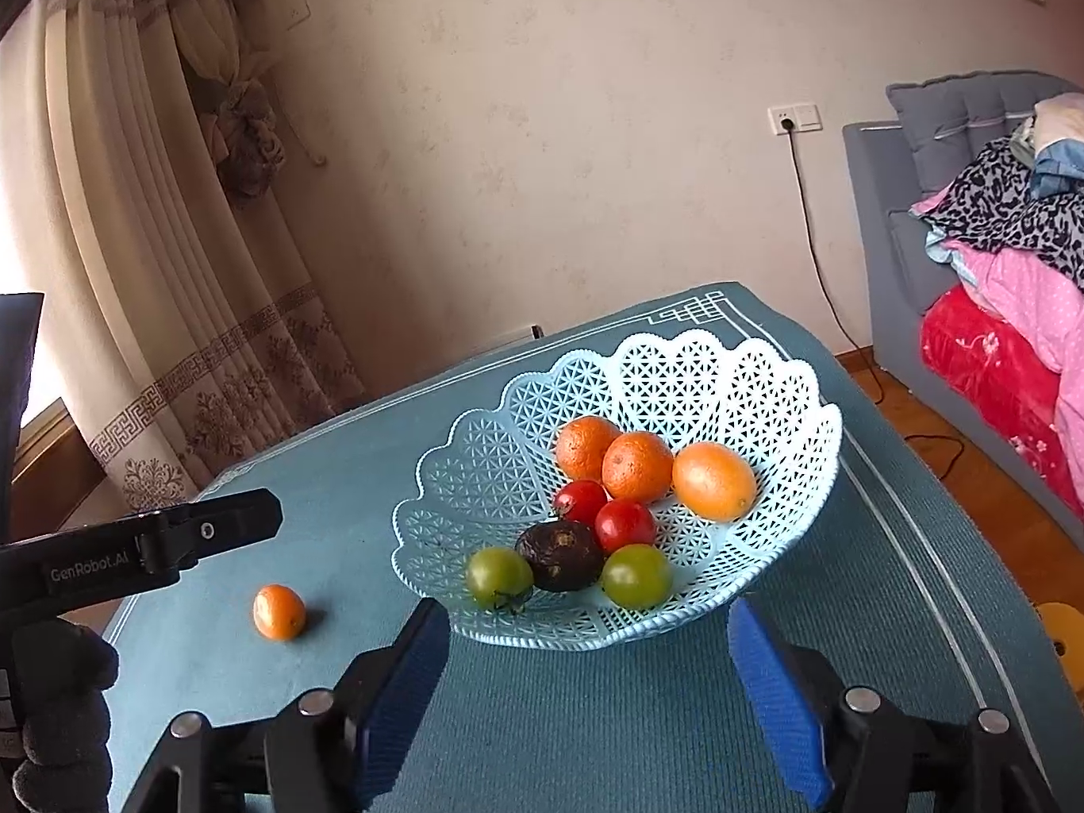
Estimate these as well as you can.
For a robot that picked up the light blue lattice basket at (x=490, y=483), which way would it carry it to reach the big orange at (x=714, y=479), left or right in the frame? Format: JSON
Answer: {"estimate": "right"}
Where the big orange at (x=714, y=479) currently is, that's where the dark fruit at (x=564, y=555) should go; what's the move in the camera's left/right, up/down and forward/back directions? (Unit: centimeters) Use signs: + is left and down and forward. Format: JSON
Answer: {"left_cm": -6.9, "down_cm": -3.4, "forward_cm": 0.1}
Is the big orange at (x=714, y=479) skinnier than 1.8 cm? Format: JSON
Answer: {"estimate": false}
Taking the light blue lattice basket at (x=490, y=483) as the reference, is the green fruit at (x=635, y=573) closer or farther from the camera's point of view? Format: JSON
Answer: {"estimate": "closer"}
